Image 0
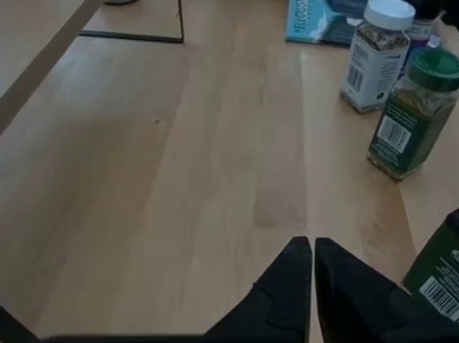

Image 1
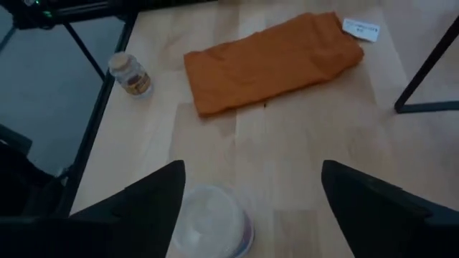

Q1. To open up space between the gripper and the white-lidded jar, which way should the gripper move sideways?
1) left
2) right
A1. 2

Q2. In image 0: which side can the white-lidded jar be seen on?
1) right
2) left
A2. 1

